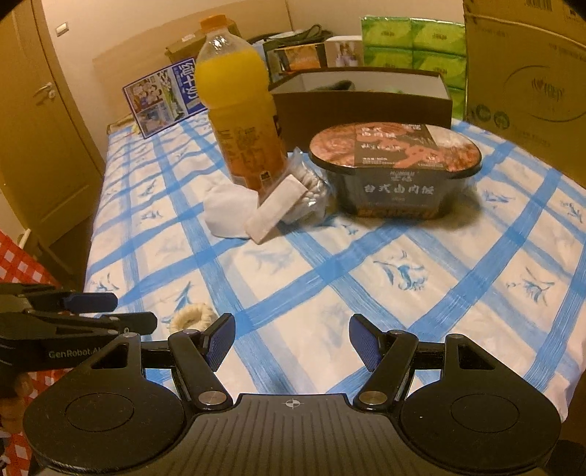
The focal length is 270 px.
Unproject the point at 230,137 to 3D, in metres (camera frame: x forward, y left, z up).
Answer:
(0.300, 0.072, 0.137)

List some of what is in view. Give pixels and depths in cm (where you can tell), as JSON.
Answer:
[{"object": "meal bowl", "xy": [396, 172], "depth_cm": 25.5}, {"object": "juice bottle", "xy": [240, 106], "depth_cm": 27.5}, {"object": "big carton", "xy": [527, 73]}]

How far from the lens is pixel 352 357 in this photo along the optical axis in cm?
21.7

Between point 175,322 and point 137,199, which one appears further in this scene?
point 137,199

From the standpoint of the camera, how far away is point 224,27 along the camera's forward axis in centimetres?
22.5

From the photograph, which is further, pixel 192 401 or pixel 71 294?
pixel 71 294

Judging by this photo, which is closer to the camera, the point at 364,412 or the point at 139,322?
the point at 364,412

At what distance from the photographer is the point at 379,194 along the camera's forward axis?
0.290 metres

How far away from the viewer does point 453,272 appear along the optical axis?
0.250 meters

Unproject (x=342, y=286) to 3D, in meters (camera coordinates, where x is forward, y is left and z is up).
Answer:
(0.268, -0.051, -0.034)

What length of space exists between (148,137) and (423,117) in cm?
88.1

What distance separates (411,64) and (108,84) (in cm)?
163.2

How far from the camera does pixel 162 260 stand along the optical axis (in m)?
0.346

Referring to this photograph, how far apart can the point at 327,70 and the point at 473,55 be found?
343mm

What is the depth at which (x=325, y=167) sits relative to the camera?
0.281 m

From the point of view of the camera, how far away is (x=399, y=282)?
25.7cm

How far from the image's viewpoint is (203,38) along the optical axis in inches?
43.99

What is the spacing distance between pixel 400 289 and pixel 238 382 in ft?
0.573
